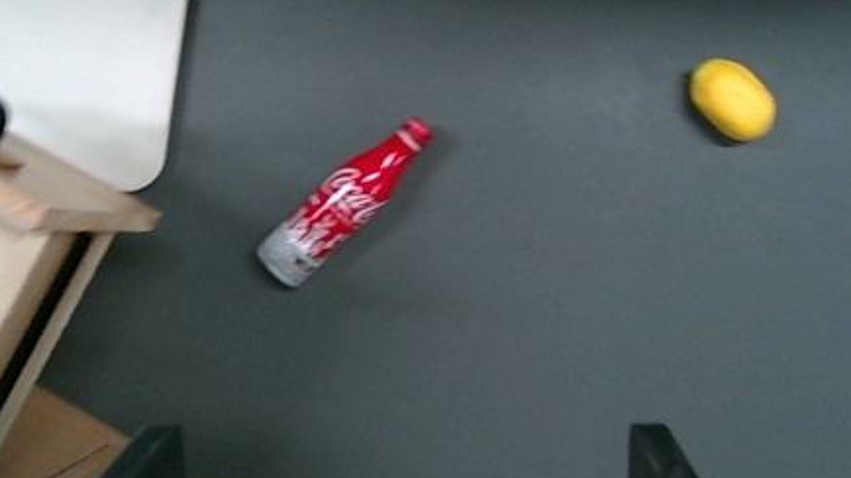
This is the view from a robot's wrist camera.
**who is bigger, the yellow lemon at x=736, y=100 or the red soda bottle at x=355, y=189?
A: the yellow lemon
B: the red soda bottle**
B: the red soda bottle

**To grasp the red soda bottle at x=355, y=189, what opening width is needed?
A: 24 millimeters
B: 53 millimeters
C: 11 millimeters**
B: 53 millimeters

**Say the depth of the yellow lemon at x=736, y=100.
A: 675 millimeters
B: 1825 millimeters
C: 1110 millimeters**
A: 675 millimeters

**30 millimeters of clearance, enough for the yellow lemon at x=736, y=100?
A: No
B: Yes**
A: No

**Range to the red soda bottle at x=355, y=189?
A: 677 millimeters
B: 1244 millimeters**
A: 677 millimeters

